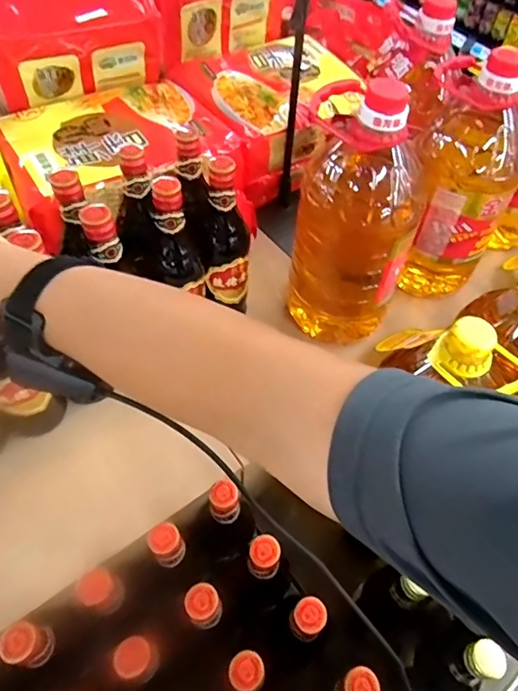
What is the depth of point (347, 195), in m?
0.546
